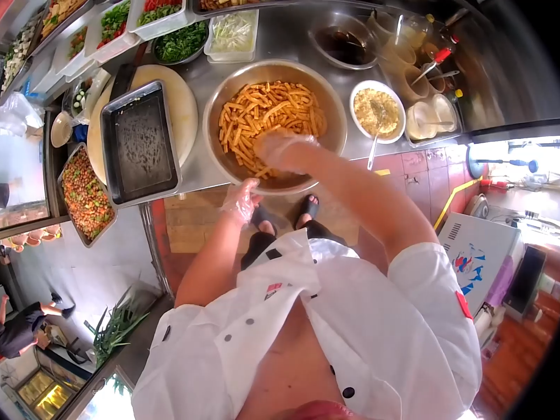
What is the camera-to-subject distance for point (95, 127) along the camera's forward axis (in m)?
0.545

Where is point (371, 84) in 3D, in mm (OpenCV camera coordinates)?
(338, -431, 613)

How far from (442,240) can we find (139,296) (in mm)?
2726

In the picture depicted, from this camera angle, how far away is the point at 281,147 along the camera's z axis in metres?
0.402

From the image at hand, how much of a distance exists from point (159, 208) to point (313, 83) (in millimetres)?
1433

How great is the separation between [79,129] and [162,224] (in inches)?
42.33

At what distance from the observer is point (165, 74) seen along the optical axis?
1.755 feet

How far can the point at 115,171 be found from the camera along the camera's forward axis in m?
0.571

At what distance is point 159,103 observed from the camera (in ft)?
1.810

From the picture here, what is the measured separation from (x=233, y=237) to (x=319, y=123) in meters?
0.427

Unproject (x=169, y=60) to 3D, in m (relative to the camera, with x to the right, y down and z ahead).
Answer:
(-0.366, -0.518, 0.535)

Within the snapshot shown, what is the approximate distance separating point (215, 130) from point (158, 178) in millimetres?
239

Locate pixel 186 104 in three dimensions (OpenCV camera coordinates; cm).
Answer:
(-28.6, -33.2, 56.9)

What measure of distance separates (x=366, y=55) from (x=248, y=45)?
447mm

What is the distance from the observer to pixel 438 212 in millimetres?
1744

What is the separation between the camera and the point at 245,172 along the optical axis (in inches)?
25.92

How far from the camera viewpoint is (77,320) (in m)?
1.521

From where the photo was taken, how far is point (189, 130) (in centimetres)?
59.8
